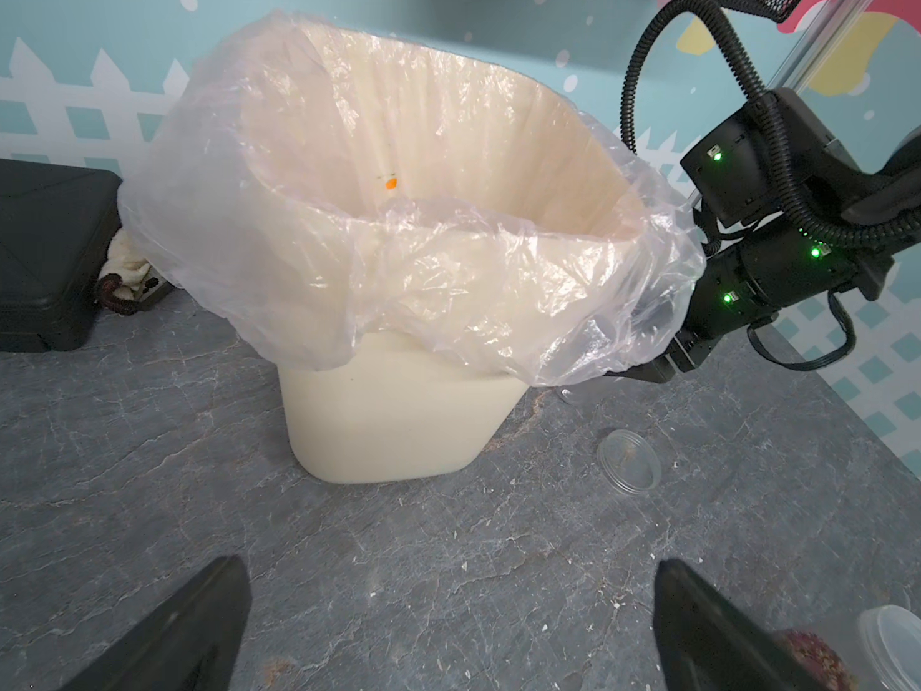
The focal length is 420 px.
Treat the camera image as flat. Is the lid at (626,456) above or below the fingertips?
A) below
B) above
B
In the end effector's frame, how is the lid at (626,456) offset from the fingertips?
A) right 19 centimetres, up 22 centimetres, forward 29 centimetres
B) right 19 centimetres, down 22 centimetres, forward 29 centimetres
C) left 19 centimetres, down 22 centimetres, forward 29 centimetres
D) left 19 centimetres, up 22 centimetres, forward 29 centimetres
B
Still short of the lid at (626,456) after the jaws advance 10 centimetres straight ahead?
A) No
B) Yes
B
